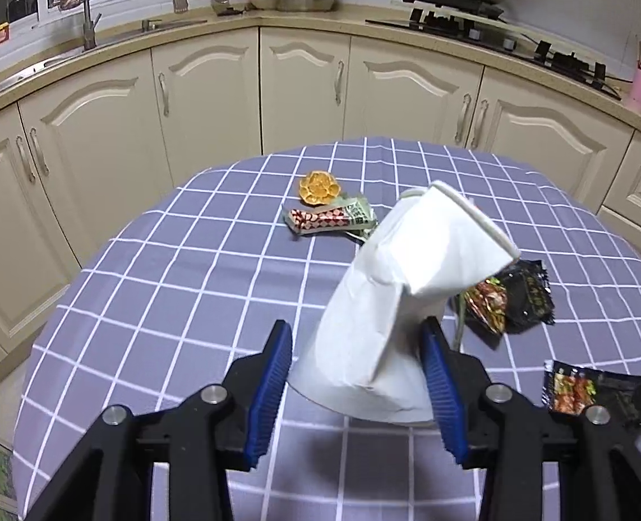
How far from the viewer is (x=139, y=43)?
748mm

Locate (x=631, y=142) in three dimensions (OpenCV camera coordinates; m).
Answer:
(0.704, -0.263, 0.511)

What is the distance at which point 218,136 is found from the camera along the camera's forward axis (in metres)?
1.168

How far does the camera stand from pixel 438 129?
855 mm

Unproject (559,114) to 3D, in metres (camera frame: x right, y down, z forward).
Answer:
(0.552, -0.338, 0.611)

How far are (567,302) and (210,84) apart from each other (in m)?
1.167

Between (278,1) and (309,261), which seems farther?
(278,1)

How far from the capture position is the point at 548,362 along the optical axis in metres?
0.179

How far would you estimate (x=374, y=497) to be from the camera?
133 millimetres

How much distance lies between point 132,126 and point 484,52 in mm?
992

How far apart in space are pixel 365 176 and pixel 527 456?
0.303m

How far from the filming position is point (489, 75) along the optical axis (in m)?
0.675

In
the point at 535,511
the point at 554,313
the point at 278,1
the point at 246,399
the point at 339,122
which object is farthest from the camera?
the point at 278,1

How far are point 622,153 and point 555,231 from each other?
586 mm

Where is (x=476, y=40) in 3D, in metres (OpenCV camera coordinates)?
(0.402, -0.582, 0.711)

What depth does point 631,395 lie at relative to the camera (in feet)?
0.486

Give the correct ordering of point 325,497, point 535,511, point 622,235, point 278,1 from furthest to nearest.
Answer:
point 278,1, point 622,235, point 325,497, point 535,511

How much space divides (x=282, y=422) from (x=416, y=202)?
12.5cm

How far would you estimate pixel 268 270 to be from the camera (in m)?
0.238

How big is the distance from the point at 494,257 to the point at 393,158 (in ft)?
0.912

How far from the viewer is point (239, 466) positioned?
0.220ft

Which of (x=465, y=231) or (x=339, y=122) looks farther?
(x=339, y=122)

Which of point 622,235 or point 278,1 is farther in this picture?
point 278,1
